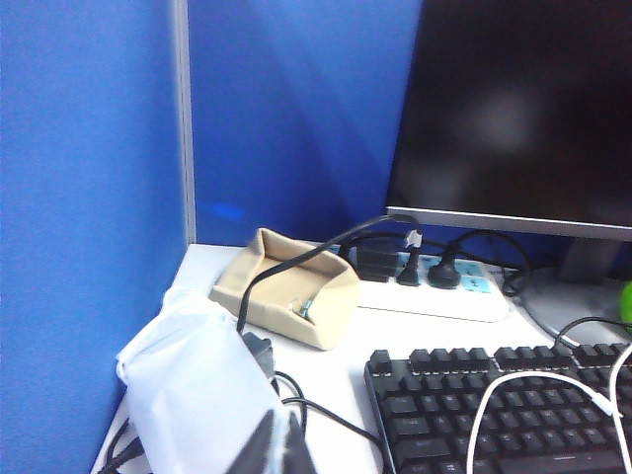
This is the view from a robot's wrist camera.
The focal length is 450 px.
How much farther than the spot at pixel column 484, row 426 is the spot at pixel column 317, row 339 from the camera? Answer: 8.9 centimetres
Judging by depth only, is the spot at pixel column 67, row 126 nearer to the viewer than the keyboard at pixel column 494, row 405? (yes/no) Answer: Yes
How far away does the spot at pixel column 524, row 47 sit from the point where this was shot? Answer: 38.4 centimetres
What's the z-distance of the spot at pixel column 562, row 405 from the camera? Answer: 38.8 centimetres
